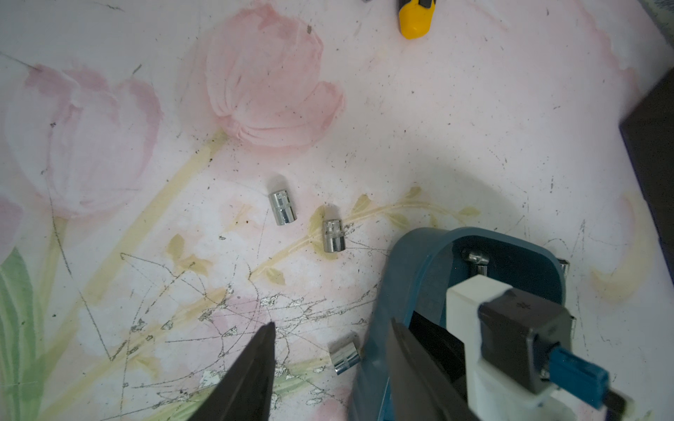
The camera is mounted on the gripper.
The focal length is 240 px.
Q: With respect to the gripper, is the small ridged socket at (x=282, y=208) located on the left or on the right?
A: Left
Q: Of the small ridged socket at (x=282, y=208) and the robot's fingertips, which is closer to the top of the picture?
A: The small ridged socket at (x=282, y=208)
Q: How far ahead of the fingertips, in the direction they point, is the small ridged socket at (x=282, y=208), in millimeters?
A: Approximately 107 mm
